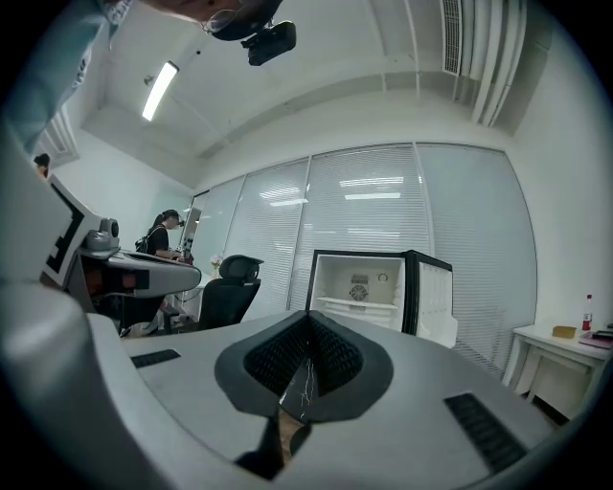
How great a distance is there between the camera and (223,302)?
785mm

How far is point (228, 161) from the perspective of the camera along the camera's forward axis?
8.438ft

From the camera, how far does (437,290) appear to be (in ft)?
1.618

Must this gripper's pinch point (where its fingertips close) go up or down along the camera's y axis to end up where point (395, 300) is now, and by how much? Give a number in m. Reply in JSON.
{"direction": "down", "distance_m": 0.223}

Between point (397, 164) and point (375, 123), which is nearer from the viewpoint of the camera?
point (397, 164)

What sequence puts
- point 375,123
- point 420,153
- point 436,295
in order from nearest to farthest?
1. point 436,295
2. point 420,153
3. point 375,123

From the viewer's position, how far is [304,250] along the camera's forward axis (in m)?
1.331

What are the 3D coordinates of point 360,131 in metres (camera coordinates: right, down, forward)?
(0.617, -1.282, 1.376)

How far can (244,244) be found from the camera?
1707 mm

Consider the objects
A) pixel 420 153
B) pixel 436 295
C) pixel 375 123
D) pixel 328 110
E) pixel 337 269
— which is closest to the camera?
pixel 436 295

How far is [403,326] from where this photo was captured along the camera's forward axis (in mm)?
440

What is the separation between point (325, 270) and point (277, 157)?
6.016 feet

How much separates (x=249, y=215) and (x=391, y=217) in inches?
63.42

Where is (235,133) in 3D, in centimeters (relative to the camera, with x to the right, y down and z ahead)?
(-150.2, -229.7, 244.0)

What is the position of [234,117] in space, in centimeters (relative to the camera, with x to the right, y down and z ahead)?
(-136.9, -237.3, 205.9)

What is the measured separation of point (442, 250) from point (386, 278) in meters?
0.590

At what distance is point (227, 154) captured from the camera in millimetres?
2708

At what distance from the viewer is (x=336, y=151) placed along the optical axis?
145.9 centimetres

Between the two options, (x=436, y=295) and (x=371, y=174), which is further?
(x=371, y=174)

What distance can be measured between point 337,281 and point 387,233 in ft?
1.932

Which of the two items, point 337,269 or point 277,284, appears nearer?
point 337,269

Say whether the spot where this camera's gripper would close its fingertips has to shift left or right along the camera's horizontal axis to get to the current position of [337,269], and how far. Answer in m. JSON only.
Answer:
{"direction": "right", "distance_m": 0.188}

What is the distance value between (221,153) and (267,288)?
344.2 centimetres

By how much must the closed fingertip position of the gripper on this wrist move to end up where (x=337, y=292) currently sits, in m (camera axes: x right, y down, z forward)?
(0.183, 0.231, 0.694)

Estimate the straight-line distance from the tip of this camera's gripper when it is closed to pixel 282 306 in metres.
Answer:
1.306

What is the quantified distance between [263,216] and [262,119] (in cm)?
207.7

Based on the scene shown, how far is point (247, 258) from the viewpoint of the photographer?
0.872m
